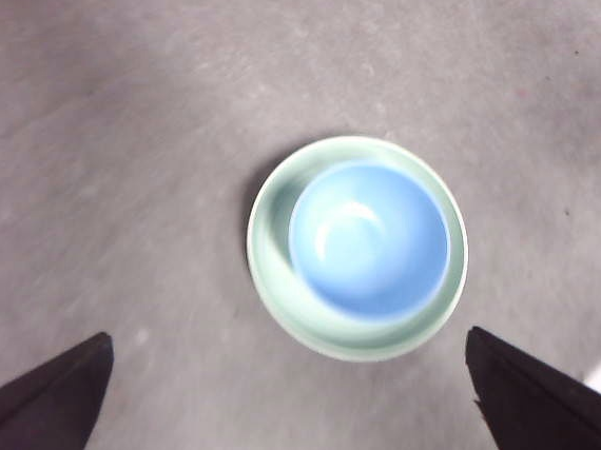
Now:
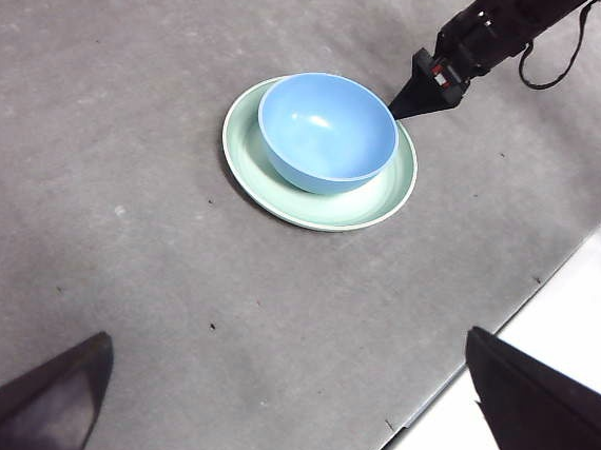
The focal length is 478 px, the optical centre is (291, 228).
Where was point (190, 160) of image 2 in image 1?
[211, 262]
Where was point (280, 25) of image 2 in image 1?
[311, 35]
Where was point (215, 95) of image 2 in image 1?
[235, 162]
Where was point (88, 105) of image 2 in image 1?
[92, 197]
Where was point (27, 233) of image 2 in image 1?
hidden
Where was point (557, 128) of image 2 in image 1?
out of view
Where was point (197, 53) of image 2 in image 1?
[210, 97]
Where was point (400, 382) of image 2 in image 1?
out of view
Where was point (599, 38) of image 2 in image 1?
out of view
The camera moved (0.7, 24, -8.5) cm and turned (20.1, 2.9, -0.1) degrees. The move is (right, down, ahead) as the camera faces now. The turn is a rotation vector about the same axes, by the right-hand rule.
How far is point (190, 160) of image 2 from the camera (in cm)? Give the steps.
In image 1: (211, 262)
Lens distortion: small
Corrected for the turn = (211, 262) rotated by (-20.1, -2.9, 0.1) degrees = (177, 444)
Shift in y = 444 - 160 = 284 px
Pixels from centre = 444 - 228 = 216 px
Depth = (focal length * move down - pixels from centre * move ahead) / shift = (478 * 24 - 216 * (-8.5)) / 284 = (11472 - (-1836)) / 284 = 13308 / 284 = 46.9 cm
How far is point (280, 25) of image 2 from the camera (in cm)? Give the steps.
In image 1: (311, 35)
Lens distortion: small
Corrected for the turn = (311, 35) rotated by (-20.1, -2.9, 0.1) degrees = (286, 212)
Shift in y = 212 - 25 = 187 px
Pixels from centre = 212 - 228 = -16 px
Depth = (focal length * move down - pixels from centre * move ahead) / shift = (478 * 24 - (-16) * (-8.5)) / 187 = (11472 - 136) / 187 = 11336 / 187 = 60.6 cm
